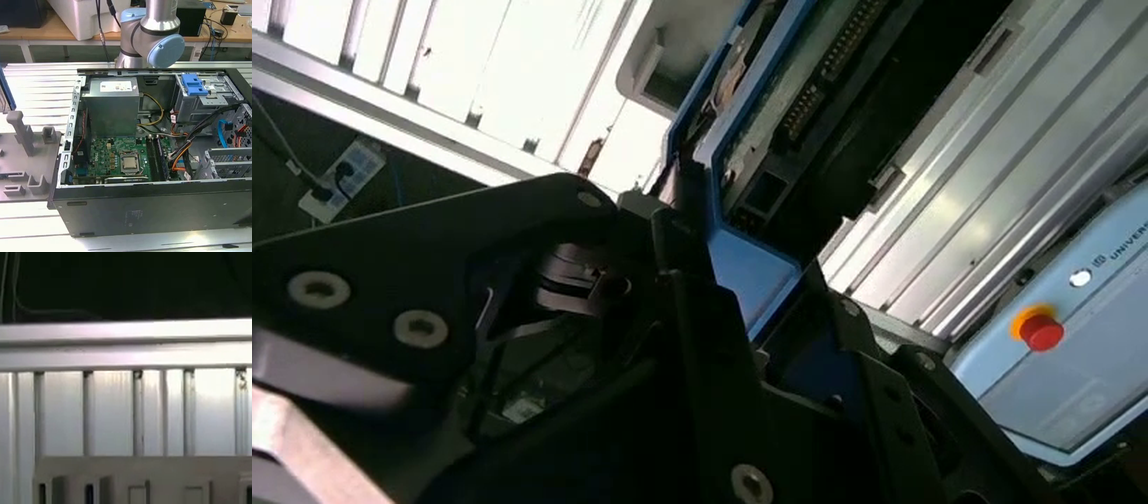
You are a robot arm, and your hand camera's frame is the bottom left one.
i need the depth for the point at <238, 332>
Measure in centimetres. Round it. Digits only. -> 39
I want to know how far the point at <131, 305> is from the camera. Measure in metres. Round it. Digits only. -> 1.30
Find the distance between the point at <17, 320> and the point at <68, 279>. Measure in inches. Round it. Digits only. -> 7
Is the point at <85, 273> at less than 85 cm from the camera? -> No.
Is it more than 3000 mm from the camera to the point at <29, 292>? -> No.
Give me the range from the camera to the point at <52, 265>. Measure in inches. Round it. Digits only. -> 54
